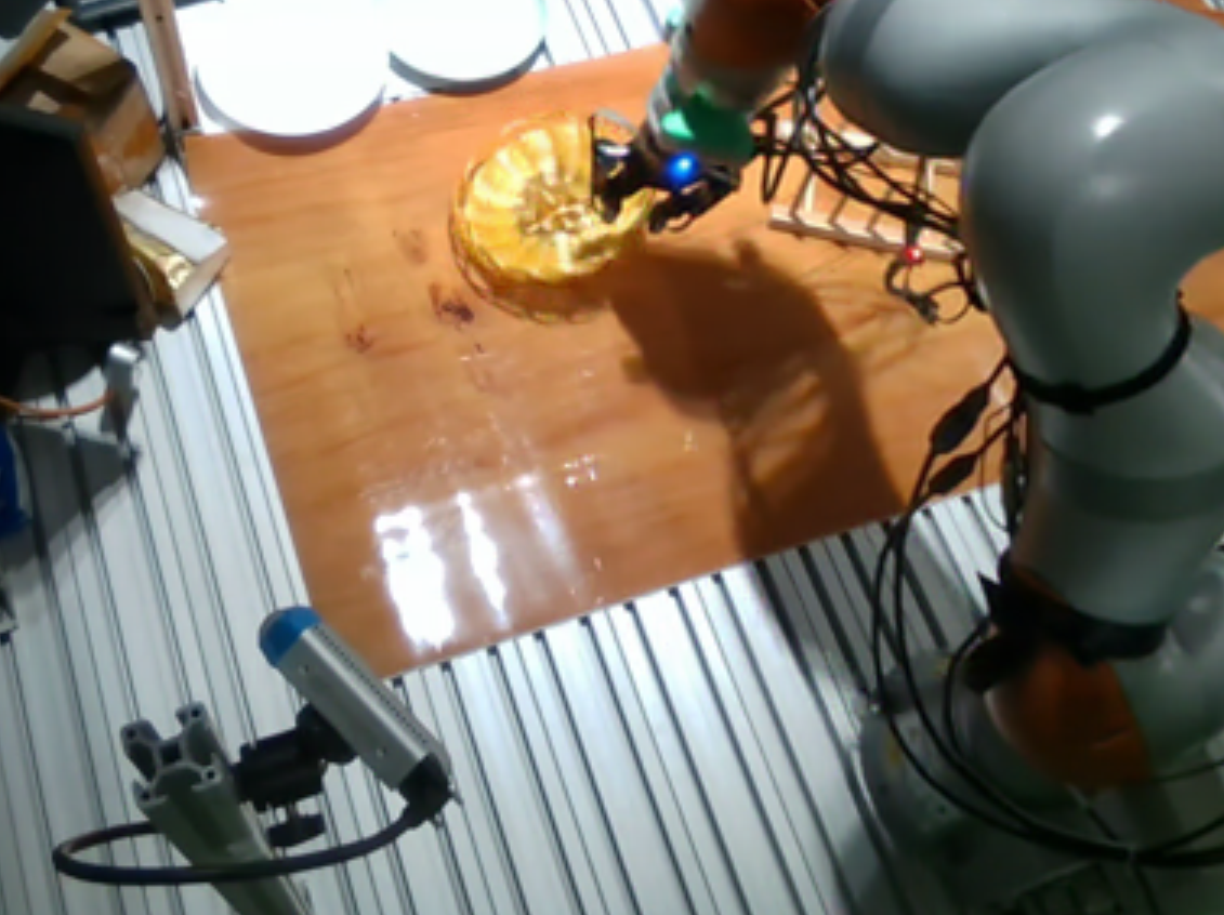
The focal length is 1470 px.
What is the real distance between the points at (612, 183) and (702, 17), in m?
0.283
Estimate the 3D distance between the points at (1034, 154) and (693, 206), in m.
0.653
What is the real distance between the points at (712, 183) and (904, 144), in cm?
42.7
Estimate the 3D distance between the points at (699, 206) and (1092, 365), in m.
0.623
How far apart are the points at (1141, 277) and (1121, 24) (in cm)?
16.6
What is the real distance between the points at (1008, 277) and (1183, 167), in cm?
10.5
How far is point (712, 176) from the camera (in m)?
1.374
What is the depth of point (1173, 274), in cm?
80.1
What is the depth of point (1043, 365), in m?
0.848
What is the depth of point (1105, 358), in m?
0.819
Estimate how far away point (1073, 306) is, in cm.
79.7
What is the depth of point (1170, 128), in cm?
76.7
